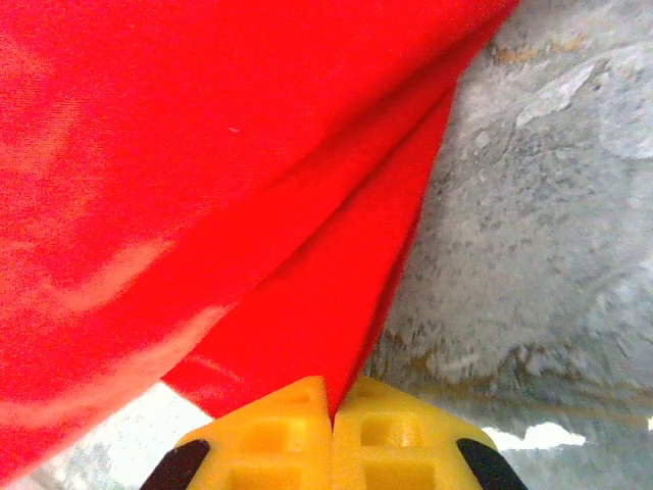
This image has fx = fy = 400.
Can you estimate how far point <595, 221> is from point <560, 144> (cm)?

1.6 centimetres

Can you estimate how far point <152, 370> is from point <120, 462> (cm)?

6.1 centimetres

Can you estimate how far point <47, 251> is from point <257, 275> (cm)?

8.5 centimetres

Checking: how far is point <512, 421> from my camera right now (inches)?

3.4 inches

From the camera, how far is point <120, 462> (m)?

0.159 metres

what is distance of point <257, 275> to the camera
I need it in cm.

10.5 centimetres

